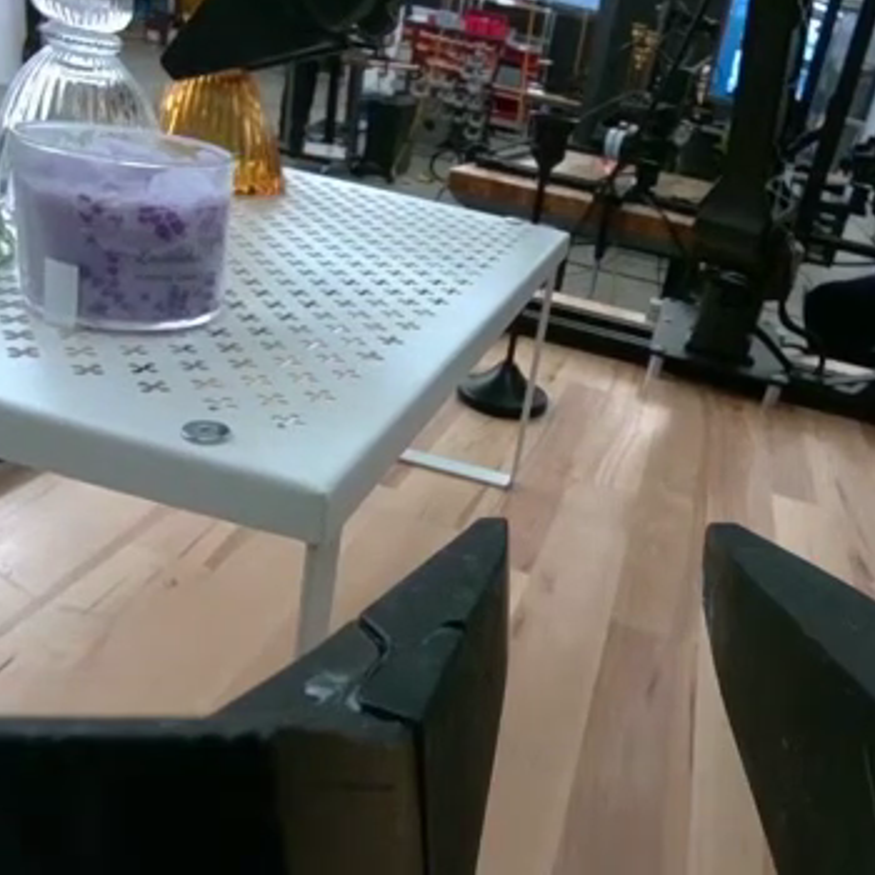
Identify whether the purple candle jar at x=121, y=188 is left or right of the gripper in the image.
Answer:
left
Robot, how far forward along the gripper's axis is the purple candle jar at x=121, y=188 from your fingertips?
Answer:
116 mm
